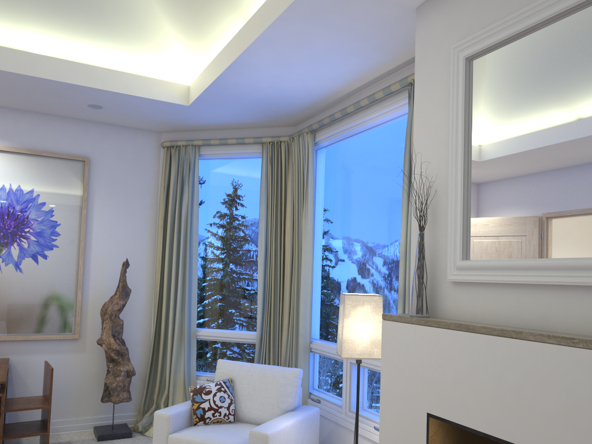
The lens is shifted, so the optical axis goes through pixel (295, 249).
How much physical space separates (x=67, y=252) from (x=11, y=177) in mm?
695

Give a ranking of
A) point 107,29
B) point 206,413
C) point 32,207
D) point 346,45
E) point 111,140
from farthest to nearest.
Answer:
point 111,140
point 32,207
point 107,29
point 206,413
point 346,45

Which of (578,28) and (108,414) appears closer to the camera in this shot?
(578,28)

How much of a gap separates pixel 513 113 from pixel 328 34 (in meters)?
1.15

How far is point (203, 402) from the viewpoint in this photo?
10.4ft

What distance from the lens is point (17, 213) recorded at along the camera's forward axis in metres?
3.92

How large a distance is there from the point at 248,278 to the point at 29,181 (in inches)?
73.1

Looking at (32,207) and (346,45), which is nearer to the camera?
(346,45)

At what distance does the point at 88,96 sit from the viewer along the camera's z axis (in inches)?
142

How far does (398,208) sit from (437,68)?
1.05m

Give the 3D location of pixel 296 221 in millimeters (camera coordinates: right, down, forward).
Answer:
(2, -212, 3914)

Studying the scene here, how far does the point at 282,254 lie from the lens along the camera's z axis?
4.06m

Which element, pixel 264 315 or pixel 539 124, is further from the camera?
pixel 264 315

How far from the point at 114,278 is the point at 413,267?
2860 mm

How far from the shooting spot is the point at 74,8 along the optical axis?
10.5ft

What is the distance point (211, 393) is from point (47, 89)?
7.65 ft

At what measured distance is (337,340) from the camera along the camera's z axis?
8.82 ft

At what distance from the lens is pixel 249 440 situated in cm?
275

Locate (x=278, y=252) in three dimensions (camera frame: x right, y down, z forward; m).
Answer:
(-0.14, 0.02, 4.06)

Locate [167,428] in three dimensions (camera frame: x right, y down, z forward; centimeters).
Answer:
(-75, 105, 300)

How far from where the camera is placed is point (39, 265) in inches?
157

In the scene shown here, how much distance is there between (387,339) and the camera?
7.16 ft

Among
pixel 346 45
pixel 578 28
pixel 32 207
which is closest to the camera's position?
pixel 578 28
